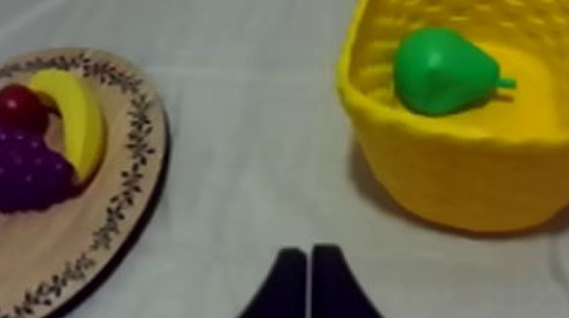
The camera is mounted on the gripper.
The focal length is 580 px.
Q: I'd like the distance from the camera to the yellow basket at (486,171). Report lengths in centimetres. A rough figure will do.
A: 29 centimetres
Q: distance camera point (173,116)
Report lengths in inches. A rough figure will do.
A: 18 inches
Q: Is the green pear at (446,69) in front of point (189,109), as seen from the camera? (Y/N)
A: Y
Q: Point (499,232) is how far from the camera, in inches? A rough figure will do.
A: 14 inches
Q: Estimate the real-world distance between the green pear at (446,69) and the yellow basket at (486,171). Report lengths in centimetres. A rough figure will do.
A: 13 centimetres
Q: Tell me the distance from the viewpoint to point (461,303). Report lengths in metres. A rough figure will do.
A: 0.32 metres
